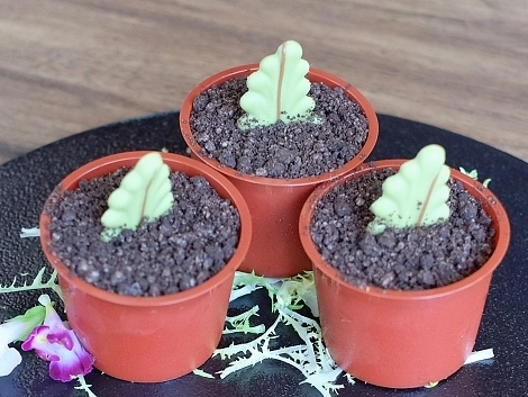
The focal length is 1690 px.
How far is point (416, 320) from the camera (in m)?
0.557
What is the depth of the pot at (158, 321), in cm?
58.1
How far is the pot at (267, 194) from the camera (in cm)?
61.8
